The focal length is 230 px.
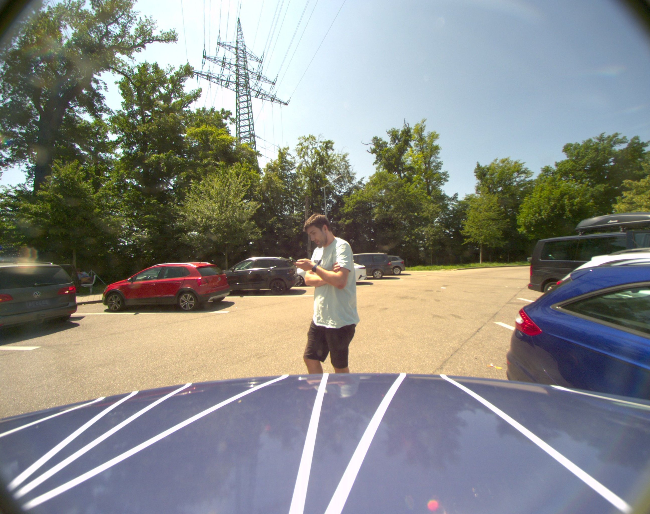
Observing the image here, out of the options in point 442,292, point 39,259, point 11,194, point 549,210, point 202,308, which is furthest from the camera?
point 549,210

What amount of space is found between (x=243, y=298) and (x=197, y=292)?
302 centimetres

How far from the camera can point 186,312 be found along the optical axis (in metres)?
6.78

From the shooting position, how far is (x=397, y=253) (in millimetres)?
29703

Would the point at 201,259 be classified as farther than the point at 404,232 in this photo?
No

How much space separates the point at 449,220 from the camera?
117ft

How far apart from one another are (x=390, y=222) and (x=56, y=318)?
2740cm

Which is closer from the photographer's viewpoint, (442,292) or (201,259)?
(442,292)

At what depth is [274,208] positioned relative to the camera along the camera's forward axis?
962 inches

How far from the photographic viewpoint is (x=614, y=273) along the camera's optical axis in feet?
10.8

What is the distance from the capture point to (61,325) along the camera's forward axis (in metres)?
5.92

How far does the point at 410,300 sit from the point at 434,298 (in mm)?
926

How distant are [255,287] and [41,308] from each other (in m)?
5.58

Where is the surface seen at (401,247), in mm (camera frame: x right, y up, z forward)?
(9480, 1562, 28615)

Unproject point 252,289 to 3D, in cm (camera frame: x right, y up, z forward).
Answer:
(-310, -126, 956)

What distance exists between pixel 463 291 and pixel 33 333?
45.0ft

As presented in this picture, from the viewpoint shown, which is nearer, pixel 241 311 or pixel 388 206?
pixel 241 311

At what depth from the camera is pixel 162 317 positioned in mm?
6870

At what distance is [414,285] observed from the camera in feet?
39.2

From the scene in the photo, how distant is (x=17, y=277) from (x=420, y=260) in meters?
36.2

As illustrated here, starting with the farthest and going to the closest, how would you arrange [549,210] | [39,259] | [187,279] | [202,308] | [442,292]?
1. [549,210]
2. [39,259]
3. [442,292]
4. [202,308]
5. [187,279]

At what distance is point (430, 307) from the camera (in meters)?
7.03

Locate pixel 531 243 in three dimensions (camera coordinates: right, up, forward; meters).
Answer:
(36.85, 2.85, 40.92)
